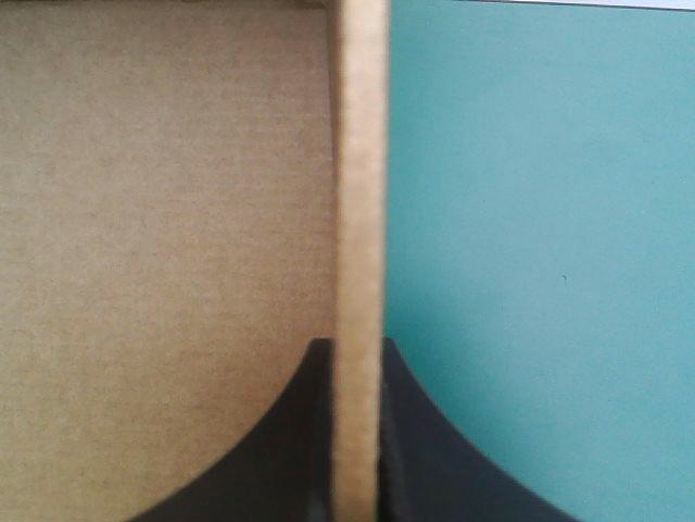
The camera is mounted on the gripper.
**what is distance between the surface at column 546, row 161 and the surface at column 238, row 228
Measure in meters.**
0.295 meters

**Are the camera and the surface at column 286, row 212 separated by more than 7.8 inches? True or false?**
False

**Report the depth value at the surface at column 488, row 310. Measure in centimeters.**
36.1 centimeters

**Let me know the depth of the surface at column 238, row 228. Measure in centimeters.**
14.2 centimeters

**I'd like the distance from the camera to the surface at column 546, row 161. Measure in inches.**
14.9 inches

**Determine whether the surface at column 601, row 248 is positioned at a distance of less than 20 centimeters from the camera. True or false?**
False

